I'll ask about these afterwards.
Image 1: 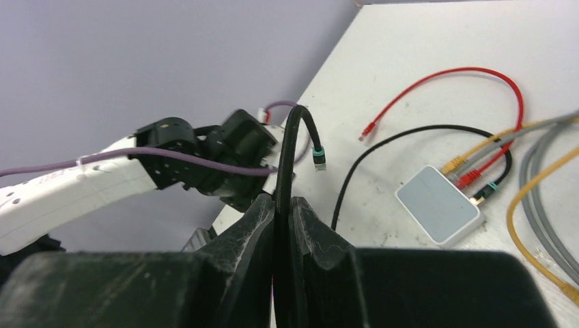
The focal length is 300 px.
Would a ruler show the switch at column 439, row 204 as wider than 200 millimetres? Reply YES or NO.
NO
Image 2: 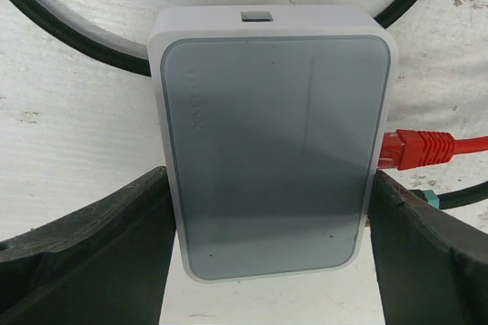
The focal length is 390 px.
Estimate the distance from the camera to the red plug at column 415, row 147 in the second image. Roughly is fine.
145 millimetres
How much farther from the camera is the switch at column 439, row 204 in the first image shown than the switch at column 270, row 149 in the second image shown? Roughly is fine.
273 millimetres
